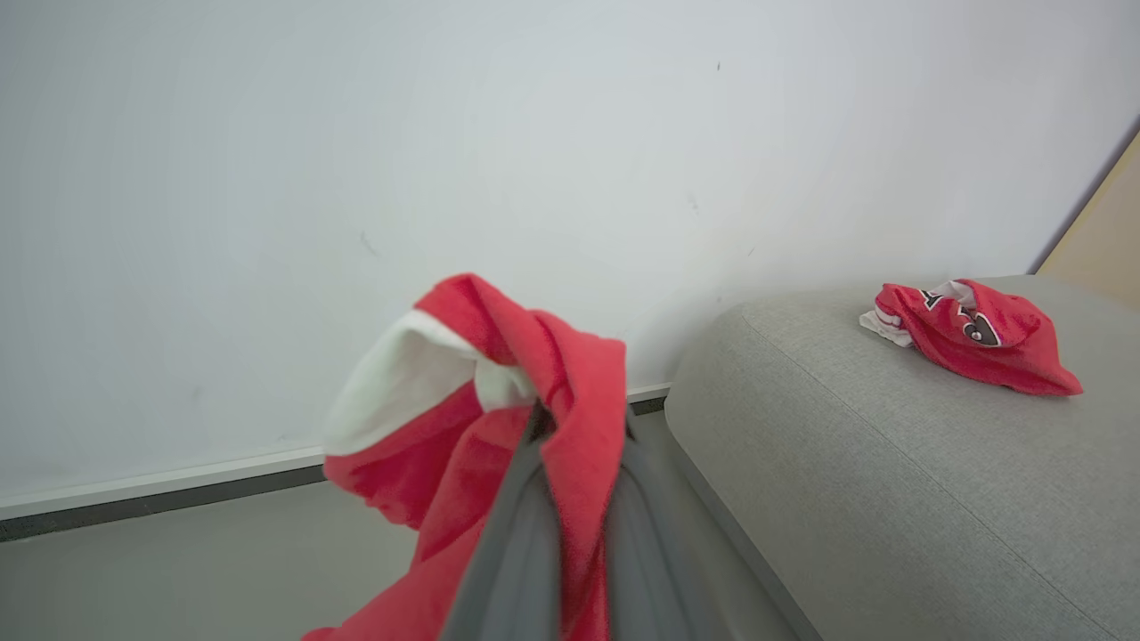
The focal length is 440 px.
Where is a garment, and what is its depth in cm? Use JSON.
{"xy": [980, 330], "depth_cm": 42.8}
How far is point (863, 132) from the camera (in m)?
0.680
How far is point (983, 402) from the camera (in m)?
0.446
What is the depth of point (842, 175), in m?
0.719
